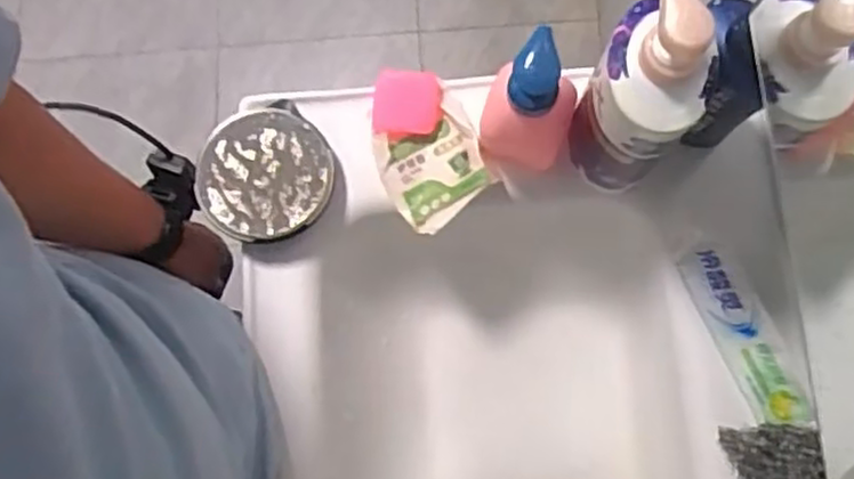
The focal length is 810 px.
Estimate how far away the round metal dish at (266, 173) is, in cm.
66.8
